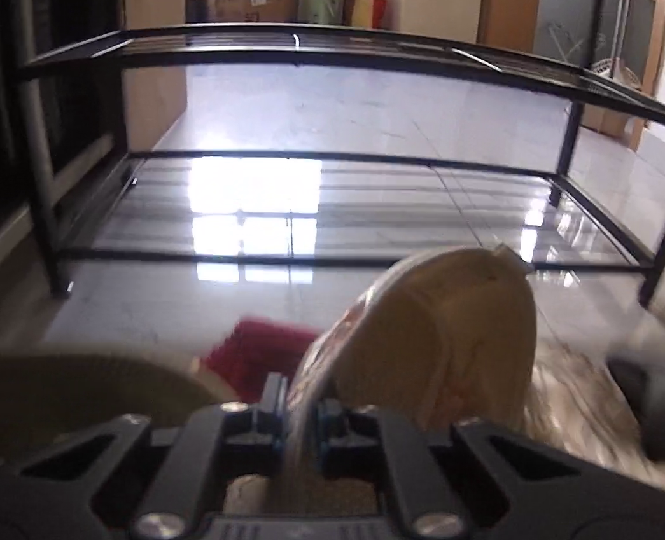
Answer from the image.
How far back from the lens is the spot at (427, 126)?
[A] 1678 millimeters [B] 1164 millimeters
B
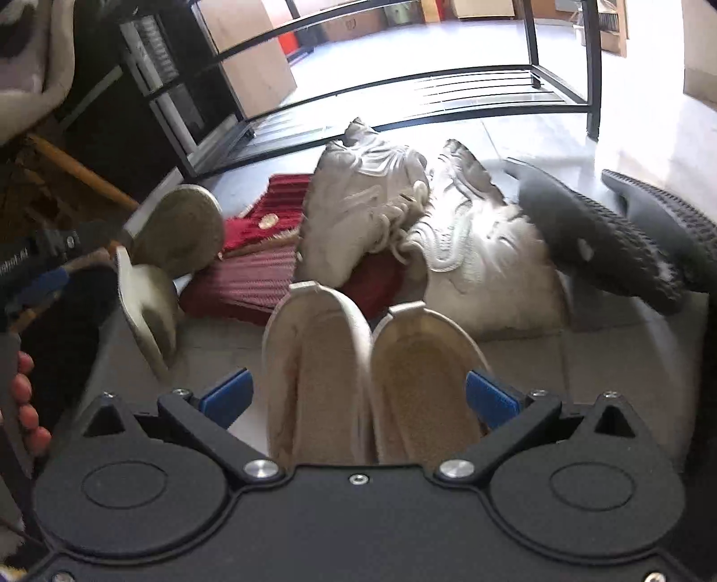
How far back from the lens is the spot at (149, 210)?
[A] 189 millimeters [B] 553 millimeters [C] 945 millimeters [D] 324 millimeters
B
